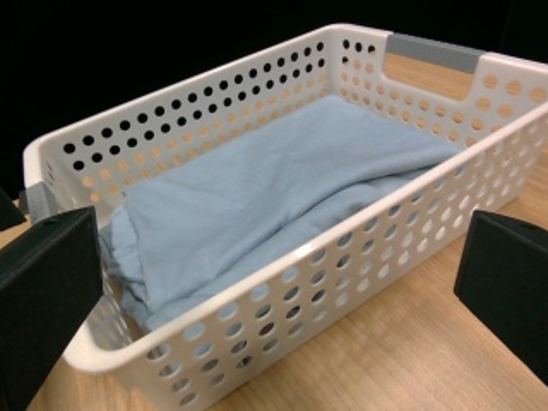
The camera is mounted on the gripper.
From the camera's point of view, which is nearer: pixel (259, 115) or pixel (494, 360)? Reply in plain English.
Pixel (494, 360), it seems.

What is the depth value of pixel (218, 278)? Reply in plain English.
I'd say 19.8 cm.

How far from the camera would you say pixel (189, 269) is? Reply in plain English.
Pixel (189, 269) sits about 20.5 cm away.

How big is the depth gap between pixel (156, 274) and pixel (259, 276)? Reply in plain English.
6.4 cm more distance.

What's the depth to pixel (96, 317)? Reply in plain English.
That's 15.2 cm.

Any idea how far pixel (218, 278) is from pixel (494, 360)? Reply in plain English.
Straight line: 14.2 cm.

